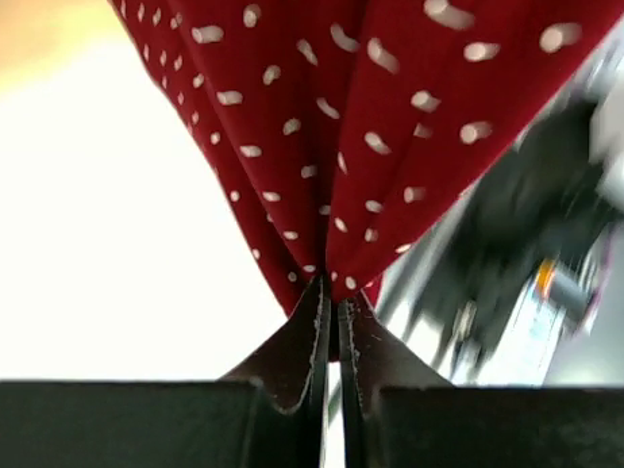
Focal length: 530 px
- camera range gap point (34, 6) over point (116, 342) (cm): 5.2
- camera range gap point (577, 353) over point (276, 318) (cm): 6.0
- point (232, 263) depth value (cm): 35.2
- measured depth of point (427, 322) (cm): 37.1
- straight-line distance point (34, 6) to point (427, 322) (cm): 34.9
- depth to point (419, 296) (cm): 37.7
